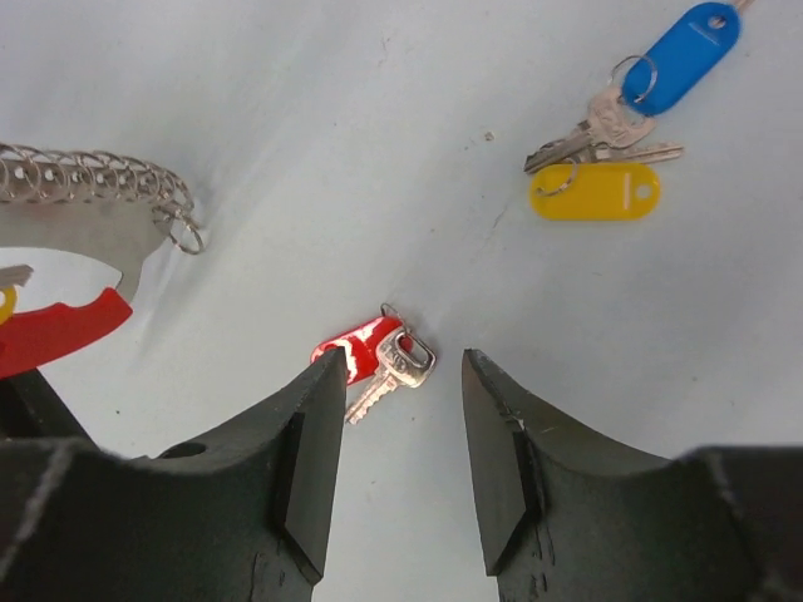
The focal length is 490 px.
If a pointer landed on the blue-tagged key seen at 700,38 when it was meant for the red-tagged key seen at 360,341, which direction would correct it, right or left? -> left
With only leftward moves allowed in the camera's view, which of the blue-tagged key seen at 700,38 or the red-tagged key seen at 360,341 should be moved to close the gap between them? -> the blue-tagged key
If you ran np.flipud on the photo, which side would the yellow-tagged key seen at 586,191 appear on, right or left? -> right
